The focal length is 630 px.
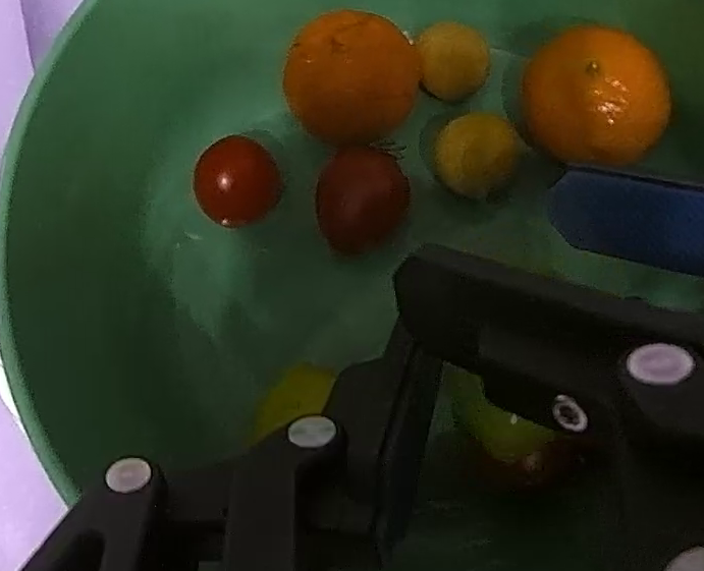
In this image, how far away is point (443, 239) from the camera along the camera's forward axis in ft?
0.614

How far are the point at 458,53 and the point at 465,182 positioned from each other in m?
0.044

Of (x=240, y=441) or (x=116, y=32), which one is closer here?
(x=116, y=32)

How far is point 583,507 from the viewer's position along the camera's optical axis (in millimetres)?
151

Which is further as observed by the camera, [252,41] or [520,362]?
[252,41]

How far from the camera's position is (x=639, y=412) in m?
0.052

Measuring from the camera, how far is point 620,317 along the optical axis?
6.6 centimetres

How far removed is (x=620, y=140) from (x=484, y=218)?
4.8 centimetres

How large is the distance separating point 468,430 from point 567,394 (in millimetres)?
88

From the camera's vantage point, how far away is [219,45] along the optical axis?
175mm

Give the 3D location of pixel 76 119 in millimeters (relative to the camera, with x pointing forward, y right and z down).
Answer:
(145, -72, -37)

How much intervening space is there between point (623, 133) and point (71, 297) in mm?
154

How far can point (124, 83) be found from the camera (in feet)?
0.515

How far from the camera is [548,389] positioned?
0.069 m

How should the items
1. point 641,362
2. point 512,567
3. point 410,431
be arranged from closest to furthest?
point 641,362, point 410,431, point 512,567

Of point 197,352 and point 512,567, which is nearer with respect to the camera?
point 512,567

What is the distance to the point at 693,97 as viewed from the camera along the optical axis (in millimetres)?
162

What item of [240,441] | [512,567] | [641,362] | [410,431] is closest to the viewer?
[641,362]

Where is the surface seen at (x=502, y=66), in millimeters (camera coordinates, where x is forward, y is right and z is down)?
(195, 49, -73)

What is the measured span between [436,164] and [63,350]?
11.7cm

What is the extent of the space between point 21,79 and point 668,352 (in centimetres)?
22.8

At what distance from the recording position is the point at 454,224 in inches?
7.41

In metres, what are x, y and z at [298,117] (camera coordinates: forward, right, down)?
(0.187, -0.018, -0.050)
